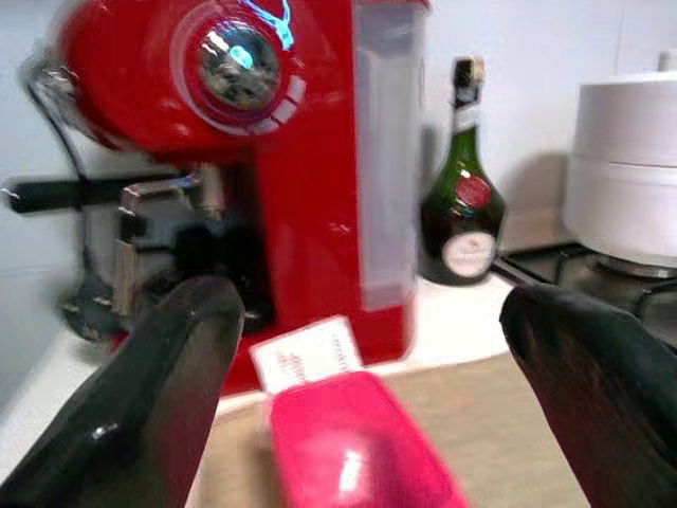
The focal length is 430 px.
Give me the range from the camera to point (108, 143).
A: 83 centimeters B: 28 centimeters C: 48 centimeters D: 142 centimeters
B

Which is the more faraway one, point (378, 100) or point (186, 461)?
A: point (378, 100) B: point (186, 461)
A

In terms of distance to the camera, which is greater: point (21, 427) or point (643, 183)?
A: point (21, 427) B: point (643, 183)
B

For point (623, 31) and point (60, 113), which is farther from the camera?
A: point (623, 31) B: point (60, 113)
A

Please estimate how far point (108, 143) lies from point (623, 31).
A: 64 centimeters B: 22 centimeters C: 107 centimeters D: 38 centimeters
A

